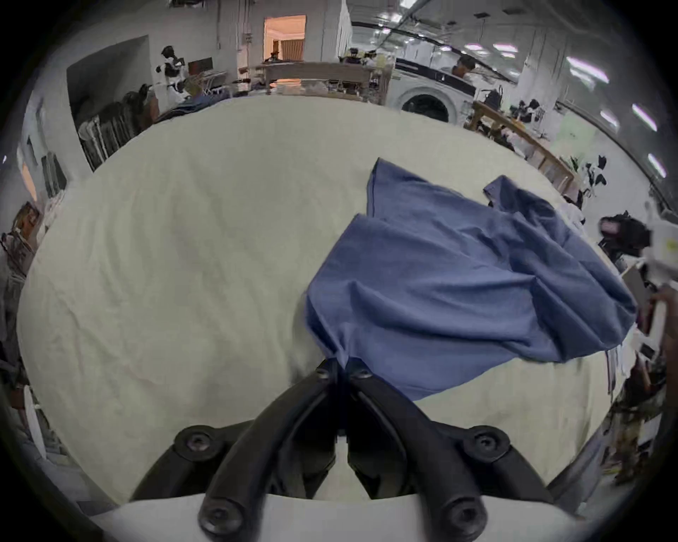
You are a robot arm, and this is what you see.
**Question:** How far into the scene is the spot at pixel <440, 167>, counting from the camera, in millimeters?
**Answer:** 316 mm.

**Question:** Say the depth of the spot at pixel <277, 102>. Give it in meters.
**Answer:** 0.497 m.

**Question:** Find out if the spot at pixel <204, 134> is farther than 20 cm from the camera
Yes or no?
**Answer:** Yes.

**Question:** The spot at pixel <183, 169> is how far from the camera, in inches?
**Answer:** 8.9 in.

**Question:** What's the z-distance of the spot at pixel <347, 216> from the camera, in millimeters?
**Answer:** 207 mm.

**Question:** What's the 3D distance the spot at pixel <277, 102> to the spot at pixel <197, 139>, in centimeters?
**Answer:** 36.8 cm.

